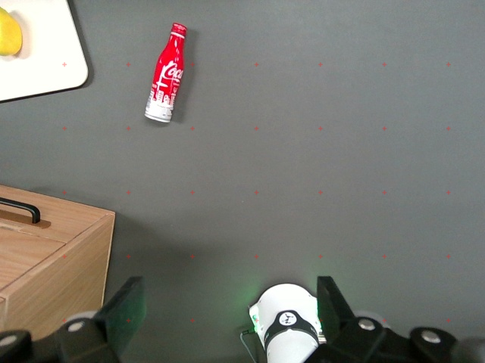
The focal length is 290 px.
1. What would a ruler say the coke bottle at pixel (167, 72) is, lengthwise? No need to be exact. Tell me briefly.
close to 18 cm
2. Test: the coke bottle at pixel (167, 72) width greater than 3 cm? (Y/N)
Y.
